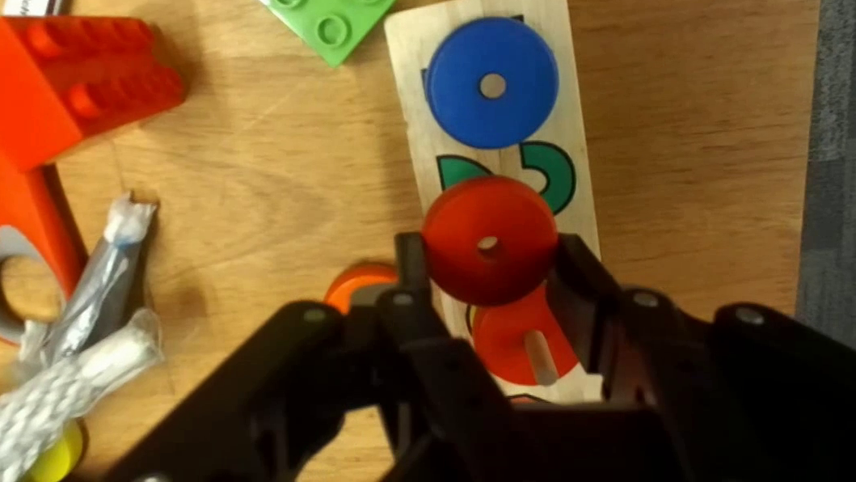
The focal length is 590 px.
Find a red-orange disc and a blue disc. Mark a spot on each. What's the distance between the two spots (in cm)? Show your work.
Red-orange disc: at (489, 226), depth: about 16.0 cm
Blue disc: at (493, 46), depth: about 17.0 cm
Offset across the image: about 5.1 cm
Depth offset = 17.0 - 16.0 = 1.0 cm
Total distance = sqrt(offset across the image^2 + depth offset^2) = sqrt(5.1^2 + 1.0^2) = 5.2 cm
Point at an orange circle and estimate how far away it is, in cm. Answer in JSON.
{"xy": [503, 323], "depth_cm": 18.2}
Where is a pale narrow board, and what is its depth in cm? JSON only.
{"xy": [417, 27], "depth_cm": 18.4}
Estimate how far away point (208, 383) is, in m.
0.10
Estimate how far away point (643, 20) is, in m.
0.18
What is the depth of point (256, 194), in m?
0.21
